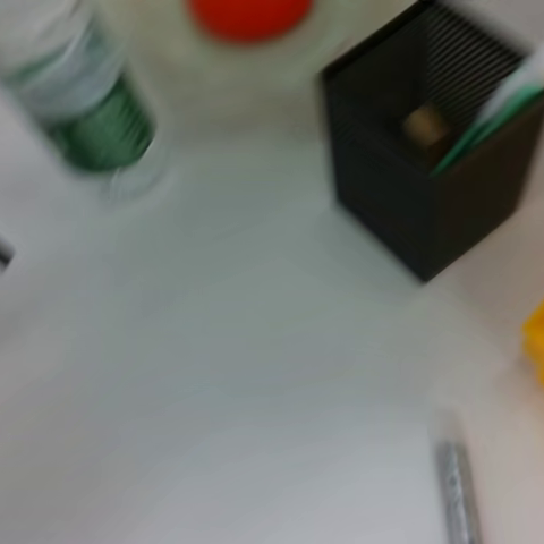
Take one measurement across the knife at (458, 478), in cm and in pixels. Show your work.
Physical span ≈ 1.4 cm
Edge pixels: (440, 481), (471, 476)
Span in the image = √((471 - 440)² + (481 - 476)²) = 31 px
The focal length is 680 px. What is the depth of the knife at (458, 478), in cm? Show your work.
Depth = focal length · physical span / span in the image = 680 · 1.4 / 31 = 30.7 cm
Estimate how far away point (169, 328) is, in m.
0.361
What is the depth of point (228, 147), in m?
0.406
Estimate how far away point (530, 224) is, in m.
0.363
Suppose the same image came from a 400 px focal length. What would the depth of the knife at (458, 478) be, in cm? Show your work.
Depth = focal length · physical span / span in the image = 400 · 1.4 / 31 = 18.1 cm
